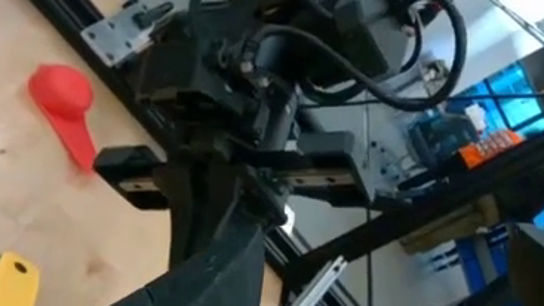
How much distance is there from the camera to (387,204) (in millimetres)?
665

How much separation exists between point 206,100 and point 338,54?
94 mm

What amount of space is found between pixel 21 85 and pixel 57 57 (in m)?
0.08

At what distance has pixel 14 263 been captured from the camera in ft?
1.19

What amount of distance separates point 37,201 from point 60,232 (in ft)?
0.11

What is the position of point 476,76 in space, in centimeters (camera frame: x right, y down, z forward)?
(218.6, -82.2, 487.8)

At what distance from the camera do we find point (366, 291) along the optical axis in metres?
3.15

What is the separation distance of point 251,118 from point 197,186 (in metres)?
0.05

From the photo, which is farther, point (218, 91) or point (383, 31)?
point (383, 31)

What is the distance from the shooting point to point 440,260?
445.4 cm

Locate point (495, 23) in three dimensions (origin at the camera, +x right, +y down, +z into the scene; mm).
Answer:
(2317, -1352, 4700)

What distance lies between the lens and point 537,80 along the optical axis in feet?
14.96

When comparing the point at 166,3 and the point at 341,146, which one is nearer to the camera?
the point at 341,146

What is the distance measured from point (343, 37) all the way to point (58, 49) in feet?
1.37

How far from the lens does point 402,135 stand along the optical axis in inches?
183.75

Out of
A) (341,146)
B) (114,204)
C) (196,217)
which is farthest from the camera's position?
(114,204)

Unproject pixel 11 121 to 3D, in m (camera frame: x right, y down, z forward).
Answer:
(-0.242, -0.030, 0.494)

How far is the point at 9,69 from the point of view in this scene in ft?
1.73

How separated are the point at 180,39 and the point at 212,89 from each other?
46mm

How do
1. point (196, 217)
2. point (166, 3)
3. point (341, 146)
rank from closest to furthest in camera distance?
point (341, 146)
point (196, 217)
point (166, 3)

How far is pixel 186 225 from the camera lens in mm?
284

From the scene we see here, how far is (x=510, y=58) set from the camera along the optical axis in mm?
4717

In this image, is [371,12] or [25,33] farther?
[25,33]
